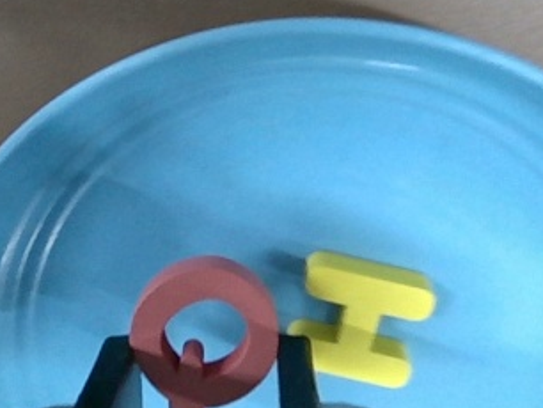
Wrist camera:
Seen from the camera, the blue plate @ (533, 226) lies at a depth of 167 mm.
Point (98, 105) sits 146 mm from the camera.
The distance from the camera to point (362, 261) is 173 mm.
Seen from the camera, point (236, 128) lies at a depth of 161 mm.
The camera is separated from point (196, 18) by 156 mm.
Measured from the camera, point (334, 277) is 168 mm away.
